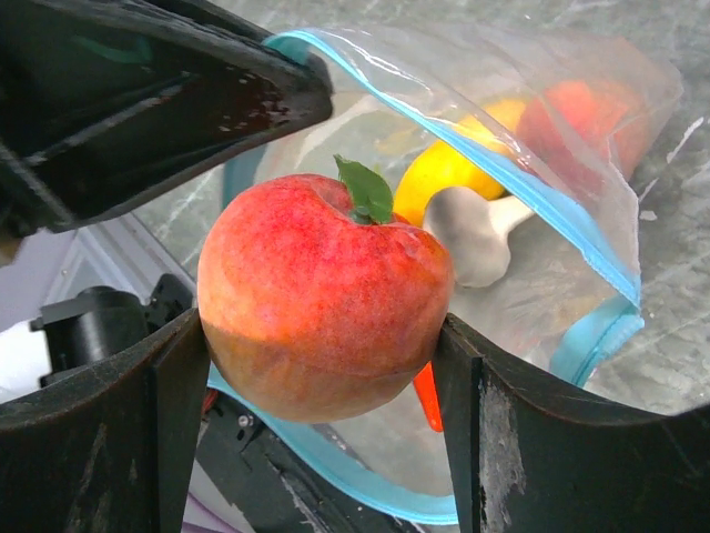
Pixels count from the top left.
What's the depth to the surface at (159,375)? Close to 3.9 inches.
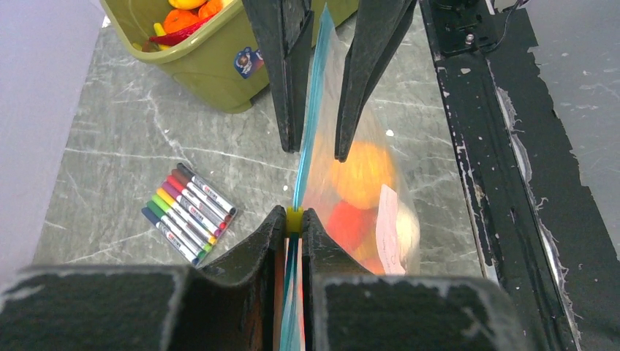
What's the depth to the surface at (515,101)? Close to 14.9 inches.
